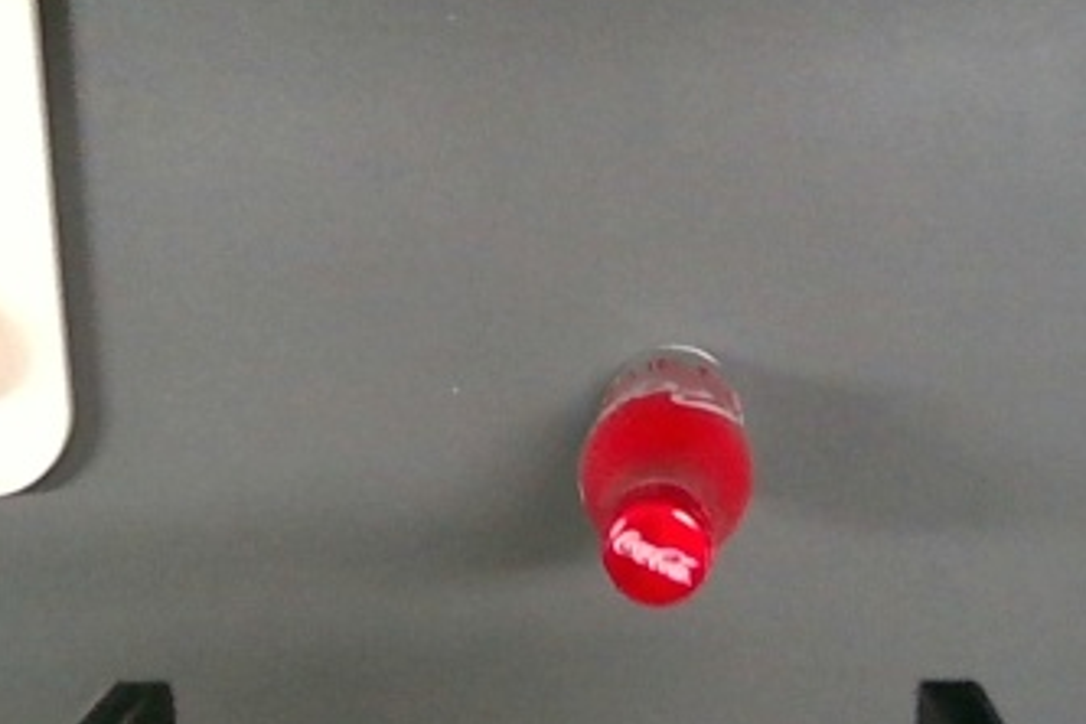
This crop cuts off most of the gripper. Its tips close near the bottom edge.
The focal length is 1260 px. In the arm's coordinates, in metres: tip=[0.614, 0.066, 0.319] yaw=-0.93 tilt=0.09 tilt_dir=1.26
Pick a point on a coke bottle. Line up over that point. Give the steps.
Coke bottle: pixel (666, 451)
Where the gripper would land: (621, 417)
Error right in the image ≈ 0.014 m
Error up in the image ≈ -0.003 m
Image right, in the arm's axes = (cos(yaw), sin(yaw)) = (cos(-0.93), sin(-0.93)) = (0.598, -0.802)
Image up, in the arm's axes = (-sin(yaw), cos(yaw)) = (0.802, 0.598)
Move = error right · image right + error up · image up = 0.014 · (0.598, -0.802) + (-0.003) · (0.802, 0.598) = (0.006, -0.013) m
New position = tip + move = (0.614, 0.066) + (0.006, -0.013) = (0.620, 0.053) m
Distance to move = √(0.006² + (-0.013)²) = 0.014 m
Lined up already (within 0.02 m)? 0.014 < 0.02, so yes
